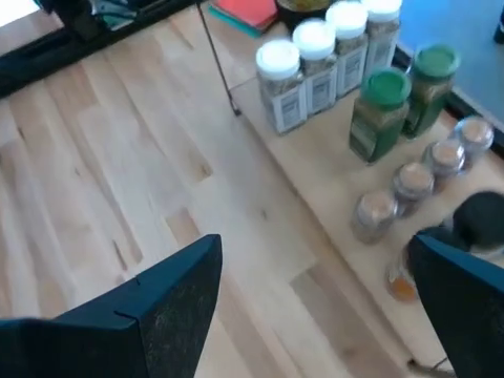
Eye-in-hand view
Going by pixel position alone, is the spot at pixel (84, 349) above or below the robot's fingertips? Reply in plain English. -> In the camera image, the spot at pixel (84, 349) is below the robot's fingertips.
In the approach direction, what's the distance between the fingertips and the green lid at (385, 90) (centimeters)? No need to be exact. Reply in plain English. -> Ignoring sideways offset, the green lid at (385, 90) is ahead of the fingertips along the gripper's axis by 23 centimeters.
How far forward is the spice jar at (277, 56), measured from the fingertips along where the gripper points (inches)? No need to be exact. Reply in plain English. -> Moving straight along its axis, the tool tip reaches the level of the spice jar at (277, 56) after 11 inches.
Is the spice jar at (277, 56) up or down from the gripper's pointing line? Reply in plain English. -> For pointing at the spice jar at (277, 56), the required vertical shift in the gripper's own frame is up.
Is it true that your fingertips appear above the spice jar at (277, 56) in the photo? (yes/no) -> No.
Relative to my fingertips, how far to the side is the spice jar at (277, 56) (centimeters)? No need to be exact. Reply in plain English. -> The horizontal offset in the image from the tool tip to the spice jar at (277, 56) is 2 centimeters to the left.
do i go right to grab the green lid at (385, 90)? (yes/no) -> Yes
